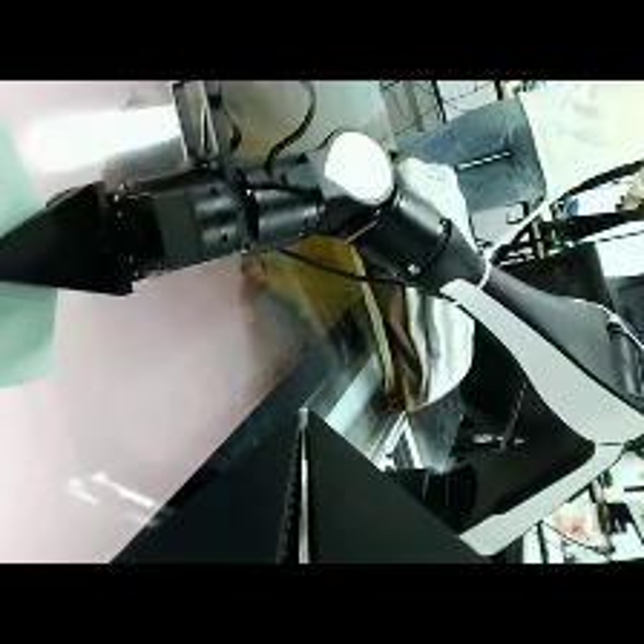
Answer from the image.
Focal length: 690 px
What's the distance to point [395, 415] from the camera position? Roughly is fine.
0.98 metres or so.
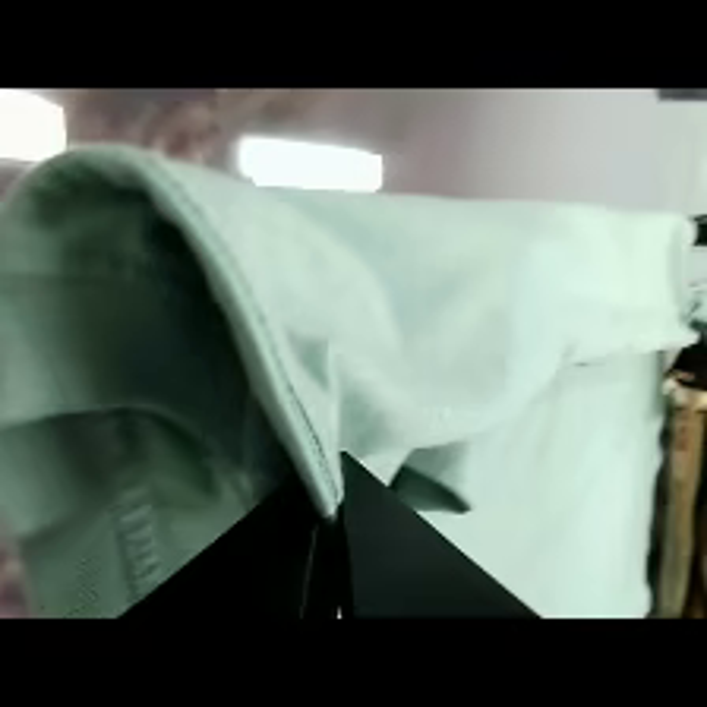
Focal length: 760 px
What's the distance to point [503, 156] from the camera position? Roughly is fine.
0.38 metres or so.
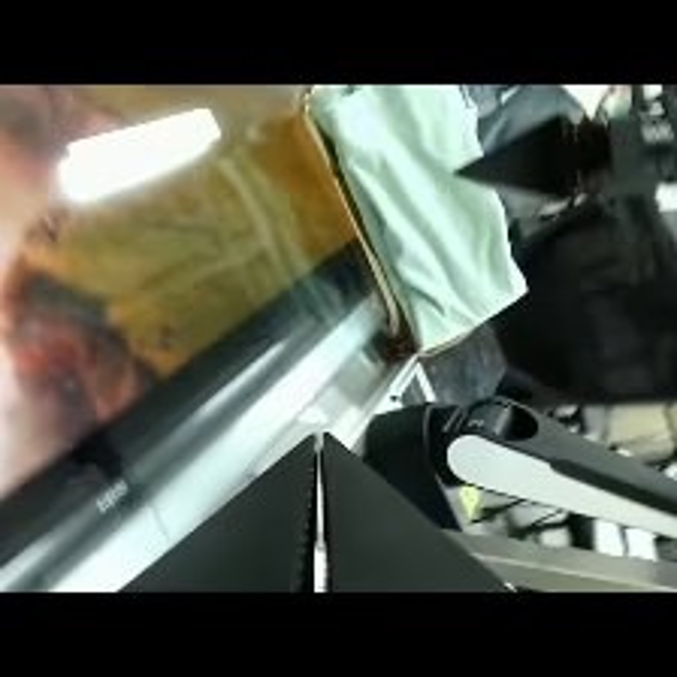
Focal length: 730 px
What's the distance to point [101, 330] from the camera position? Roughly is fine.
0.55 metres or so.
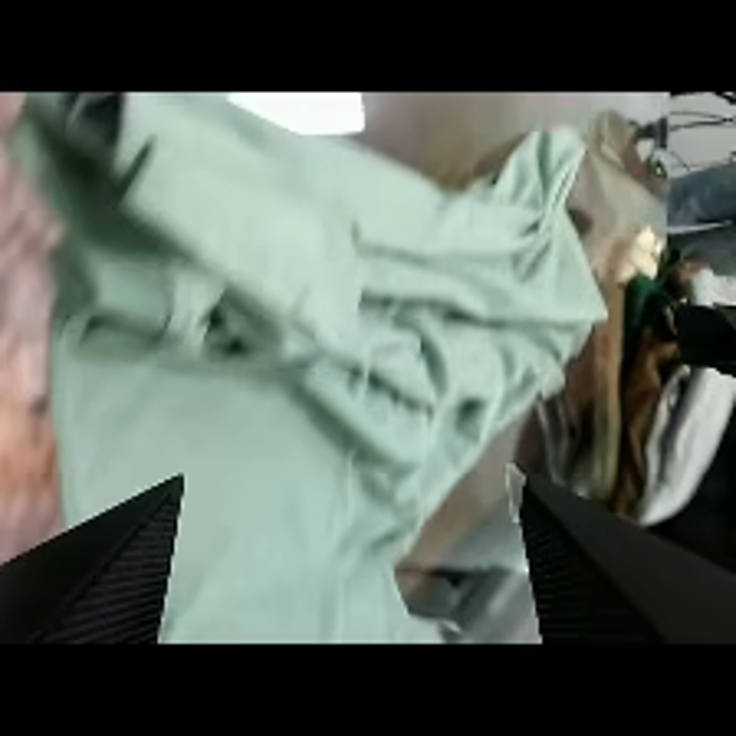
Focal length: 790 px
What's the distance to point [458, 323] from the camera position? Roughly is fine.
0.64 metres or so.
